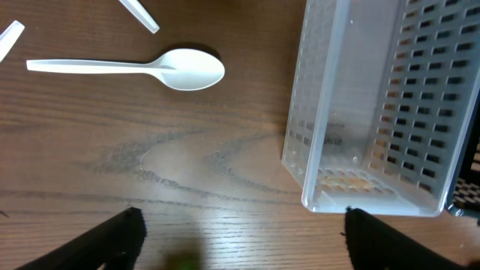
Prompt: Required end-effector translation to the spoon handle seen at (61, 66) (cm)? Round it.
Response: left by 16cm, up by 3cm and forward by 14cm

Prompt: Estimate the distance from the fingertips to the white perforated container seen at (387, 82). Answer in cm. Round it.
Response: approx. 25cm

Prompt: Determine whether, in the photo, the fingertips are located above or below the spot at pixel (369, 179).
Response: below

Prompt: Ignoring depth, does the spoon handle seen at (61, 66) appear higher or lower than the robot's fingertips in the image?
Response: higher

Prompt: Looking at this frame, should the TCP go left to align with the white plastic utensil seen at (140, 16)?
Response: yep

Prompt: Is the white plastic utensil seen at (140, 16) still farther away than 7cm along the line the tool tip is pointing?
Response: yep

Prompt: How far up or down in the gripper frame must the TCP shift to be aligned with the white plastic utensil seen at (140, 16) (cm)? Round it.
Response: up by 7cm

